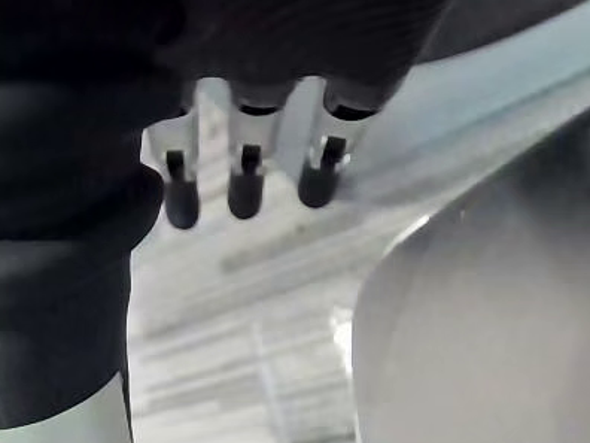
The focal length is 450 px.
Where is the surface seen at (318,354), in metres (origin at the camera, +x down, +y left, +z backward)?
(0.206, -0.036, -0.685)

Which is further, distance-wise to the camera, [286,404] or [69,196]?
[286,404]

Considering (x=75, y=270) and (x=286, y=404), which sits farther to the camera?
(x=286, y=404)

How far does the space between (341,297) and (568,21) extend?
41.8cm

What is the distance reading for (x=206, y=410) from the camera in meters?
0.734

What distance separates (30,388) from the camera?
5.9 centimetres

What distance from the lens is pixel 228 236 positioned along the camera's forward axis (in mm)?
791

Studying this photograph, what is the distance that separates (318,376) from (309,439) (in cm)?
9.7

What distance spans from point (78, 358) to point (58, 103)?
0.037m

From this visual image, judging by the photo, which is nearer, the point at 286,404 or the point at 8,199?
the point at 8,199

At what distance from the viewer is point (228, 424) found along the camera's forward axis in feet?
2.340

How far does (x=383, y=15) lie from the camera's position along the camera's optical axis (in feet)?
0.224

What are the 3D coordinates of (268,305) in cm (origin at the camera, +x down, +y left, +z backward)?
(13.9, 4.3, -73.4)

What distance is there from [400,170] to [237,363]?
397mm

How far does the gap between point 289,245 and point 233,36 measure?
68.1 cm

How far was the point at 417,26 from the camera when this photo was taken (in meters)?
0.076

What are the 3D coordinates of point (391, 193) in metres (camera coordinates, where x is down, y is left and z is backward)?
(-0.038, -0.135, -0.670)

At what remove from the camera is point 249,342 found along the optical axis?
2.405 feet

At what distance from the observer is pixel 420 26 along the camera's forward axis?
0.077 m

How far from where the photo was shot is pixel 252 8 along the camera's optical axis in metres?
0.061

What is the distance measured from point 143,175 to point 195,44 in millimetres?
18
